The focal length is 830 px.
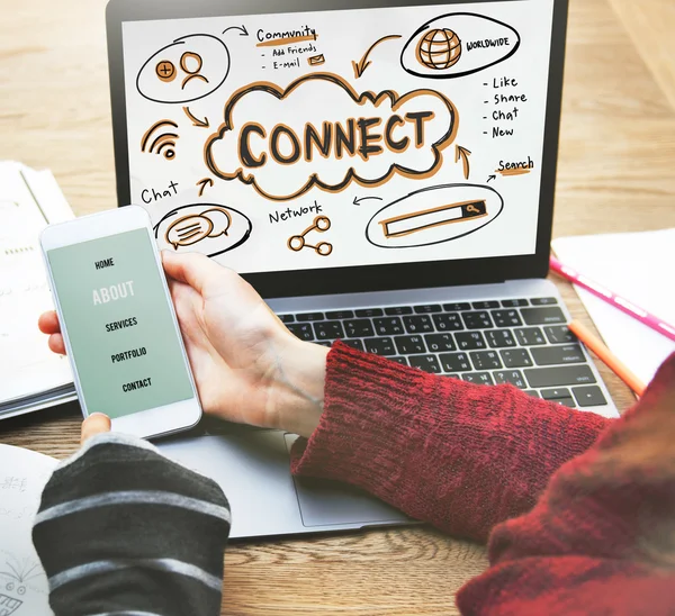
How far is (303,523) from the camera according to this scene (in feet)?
1.85

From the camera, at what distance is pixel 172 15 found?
0.67 meters

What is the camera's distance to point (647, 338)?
73cm

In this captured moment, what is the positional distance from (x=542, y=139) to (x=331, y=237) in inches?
7.9

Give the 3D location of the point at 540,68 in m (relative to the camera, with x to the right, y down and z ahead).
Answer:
(0.17, -0.20, 0.71)

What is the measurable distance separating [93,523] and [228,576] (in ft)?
0.36

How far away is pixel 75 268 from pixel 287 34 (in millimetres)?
257

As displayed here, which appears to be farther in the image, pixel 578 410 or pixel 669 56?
pixel 669 56

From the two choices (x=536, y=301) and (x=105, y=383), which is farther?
(x=536, y=301)

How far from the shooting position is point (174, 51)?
67cm

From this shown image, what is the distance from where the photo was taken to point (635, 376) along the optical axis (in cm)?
68

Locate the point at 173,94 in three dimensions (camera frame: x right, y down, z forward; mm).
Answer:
(-134, -174, 679)

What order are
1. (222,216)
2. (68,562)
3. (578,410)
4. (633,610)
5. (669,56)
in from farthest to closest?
(669,56), (222,216), (578,410), (68,562), (633,610)

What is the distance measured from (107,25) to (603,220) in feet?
1.63

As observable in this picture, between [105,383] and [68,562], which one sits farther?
[105,383]

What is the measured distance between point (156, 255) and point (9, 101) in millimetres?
371

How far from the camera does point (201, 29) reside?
2.22ft

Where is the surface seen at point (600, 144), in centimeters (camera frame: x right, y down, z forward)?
(28, -18, 89)

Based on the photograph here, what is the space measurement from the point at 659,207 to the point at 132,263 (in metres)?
0.53

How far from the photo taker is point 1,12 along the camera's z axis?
0.98 meters

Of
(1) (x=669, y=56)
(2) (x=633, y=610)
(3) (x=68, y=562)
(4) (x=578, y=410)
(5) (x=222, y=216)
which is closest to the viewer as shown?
(2) (x=633, y=610)

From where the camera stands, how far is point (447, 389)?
23.1 inches

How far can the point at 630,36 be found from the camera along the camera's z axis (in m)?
1.00
